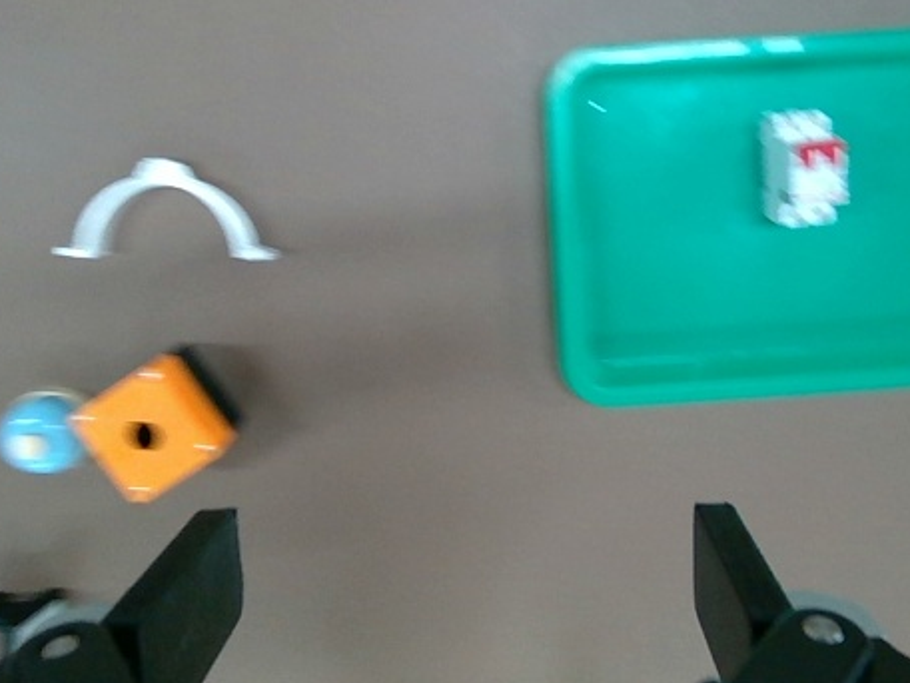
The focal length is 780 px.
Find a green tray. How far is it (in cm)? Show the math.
Position in the image: (693, 300)
Opposite edges: (773, 36), (796, 392)
Apparent span = sqrt((796 - 773)^2 + (392 - 36)^2) = 357 px
True span: about 26.3 cm
Depth = focal length * true span / apparent span = 780 * 26.3 / 357 = 57.5 cm
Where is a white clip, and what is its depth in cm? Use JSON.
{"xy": [156, 174], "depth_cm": 56.2}
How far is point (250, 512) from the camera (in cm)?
61.6
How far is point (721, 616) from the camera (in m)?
0.13
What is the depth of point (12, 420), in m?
0.56
